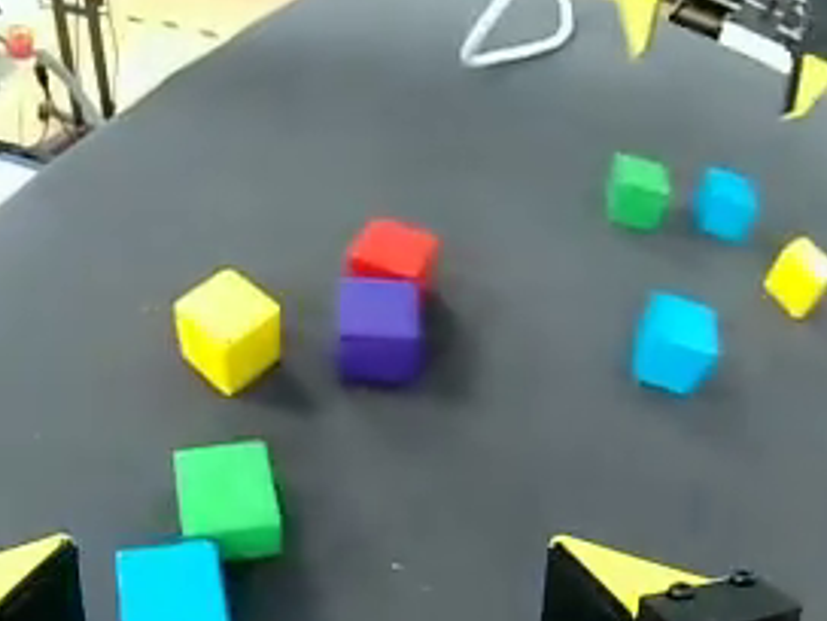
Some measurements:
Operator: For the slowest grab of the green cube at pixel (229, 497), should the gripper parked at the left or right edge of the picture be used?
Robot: right
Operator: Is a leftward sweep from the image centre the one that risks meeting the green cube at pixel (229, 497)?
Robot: yes
